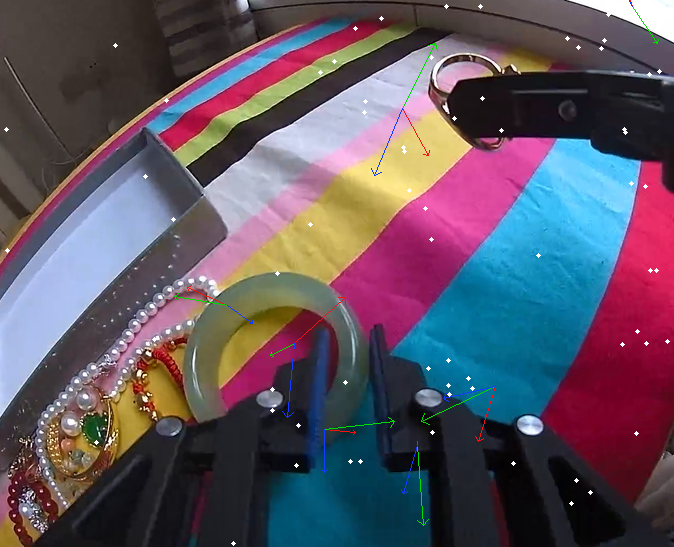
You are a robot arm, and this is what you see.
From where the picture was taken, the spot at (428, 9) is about 30.3 cm away.
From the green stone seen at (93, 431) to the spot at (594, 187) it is 30.4 cm.
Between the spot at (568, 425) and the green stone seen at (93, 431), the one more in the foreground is the spot at (568, 425).
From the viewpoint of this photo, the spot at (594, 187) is 14.2 cm away.
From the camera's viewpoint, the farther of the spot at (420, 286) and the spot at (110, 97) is the spot at (110, 97).
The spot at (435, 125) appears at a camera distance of 19.5 cm.
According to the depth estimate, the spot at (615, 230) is 12.6 cm from the camera.
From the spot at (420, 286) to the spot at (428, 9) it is 38.0 cm.
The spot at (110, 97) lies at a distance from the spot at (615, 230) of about 122.6 cm.
